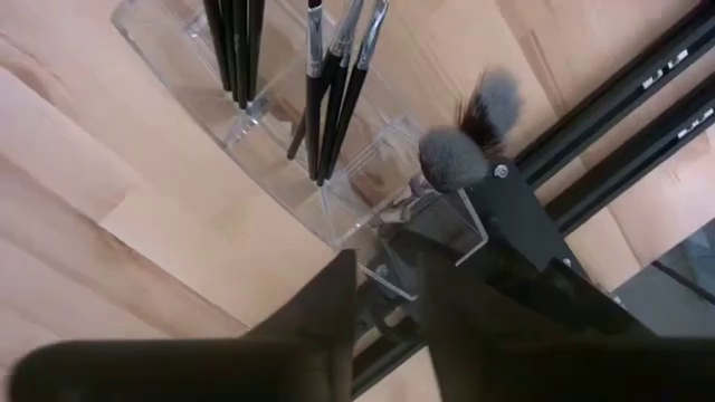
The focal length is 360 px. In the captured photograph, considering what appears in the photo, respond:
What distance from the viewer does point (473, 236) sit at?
8.73 inches

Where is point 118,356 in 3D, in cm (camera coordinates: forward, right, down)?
(3.5, -2.3, 1.5)

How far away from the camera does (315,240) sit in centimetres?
26.2

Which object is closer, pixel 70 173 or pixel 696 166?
pixel 70 173

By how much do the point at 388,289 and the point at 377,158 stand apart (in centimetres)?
9.4

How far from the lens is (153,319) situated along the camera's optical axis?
0.264m

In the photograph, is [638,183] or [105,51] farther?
[638,183]

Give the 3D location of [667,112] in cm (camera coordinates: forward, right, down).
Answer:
(26.8, 23.4, -6.8)

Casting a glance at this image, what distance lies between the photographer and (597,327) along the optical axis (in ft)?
0.427

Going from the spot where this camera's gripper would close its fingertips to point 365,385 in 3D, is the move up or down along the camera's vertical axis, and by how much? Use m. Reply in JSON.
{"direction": "down", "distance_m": 0.130}

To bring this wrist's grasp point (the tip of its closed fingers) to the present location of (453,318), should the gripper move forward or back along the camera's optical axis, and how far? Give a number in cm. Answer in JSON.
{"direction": "back", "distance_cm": 3.2}

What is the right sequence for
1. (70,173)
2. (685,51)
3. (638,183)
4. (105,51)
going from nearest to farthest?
(105,51)
(70,173)
(685,51)
(638,183)

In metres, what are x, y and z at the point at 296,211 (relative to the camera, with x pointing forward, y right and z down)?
(0.250, -0.040, 0.006)

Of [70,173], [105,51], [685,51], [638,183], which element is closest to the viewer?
[105,51]

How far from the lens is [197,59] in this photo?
0.203 metres

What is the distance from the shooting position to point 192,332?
274 mm

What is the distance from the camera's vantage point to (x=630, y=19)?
0.239m

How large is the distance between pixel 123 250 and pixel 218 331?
0.091 metres

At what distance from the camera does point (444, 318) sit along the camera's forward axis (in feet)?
0.269

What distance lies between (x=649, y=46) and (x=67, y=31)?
359 millimetres

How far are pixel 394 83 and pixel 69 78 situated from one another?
0.602 feet

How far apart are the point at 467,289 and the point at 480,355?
0.016m

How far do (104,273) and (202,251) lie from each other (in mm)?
66

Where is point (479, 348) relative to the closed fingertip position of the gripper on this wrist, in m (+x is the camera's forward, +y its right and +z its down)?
(-0.044, 0.012, 0.008)

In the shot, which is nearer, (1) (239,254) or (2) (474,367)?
(2) (474,367)

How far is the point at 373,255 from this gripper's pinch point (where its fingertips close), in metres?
0.152

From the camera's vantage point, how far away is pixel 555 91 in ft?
0.819
